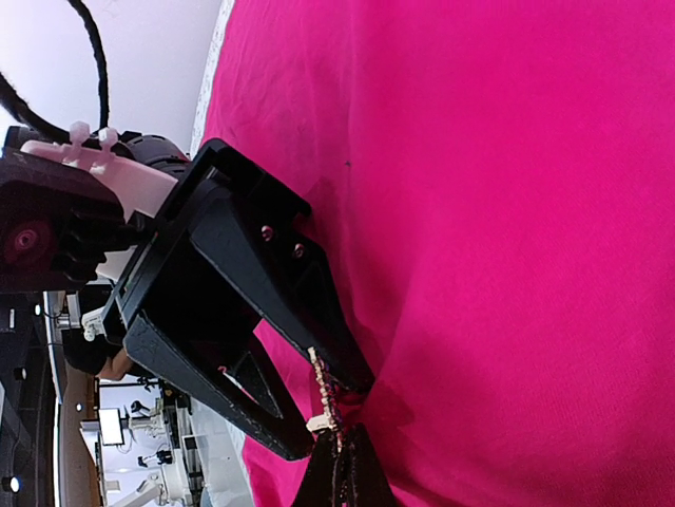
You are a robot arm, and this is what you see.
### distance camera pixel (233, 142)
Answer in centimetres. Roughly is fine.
Somewhere near 32 centimetres.

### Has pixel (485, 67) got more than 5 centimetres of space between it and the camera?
yes

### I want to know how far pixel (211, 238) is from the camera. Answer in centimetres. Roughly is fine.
Its depth is about 12 centimetres.

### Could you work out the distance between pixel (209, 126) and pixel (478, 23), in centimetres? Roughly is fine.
43 centimetres

